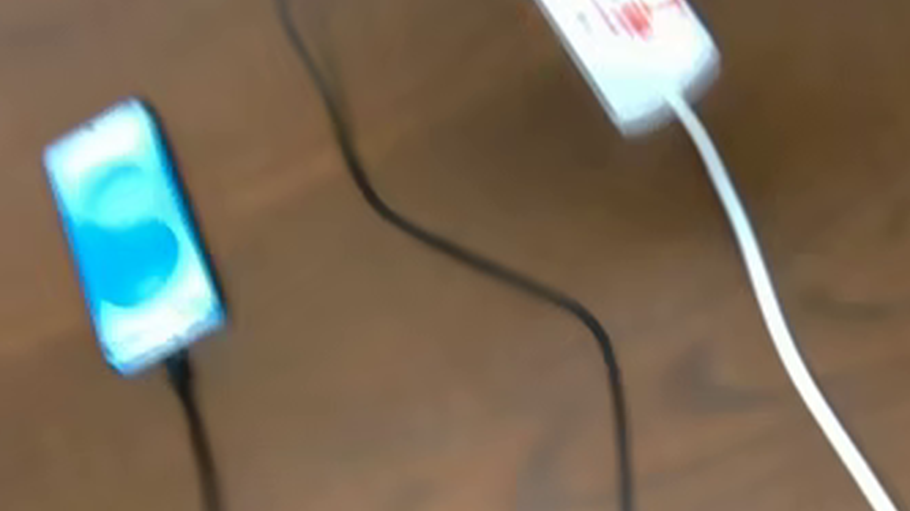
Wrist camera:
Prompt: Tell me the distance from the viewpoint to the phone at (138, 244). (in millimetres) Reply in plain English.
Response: I'd estimate 513 millimetres.

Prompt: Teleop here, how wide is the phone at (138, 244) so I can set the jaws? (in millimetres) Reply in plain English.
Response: Around 76 millimetres across.

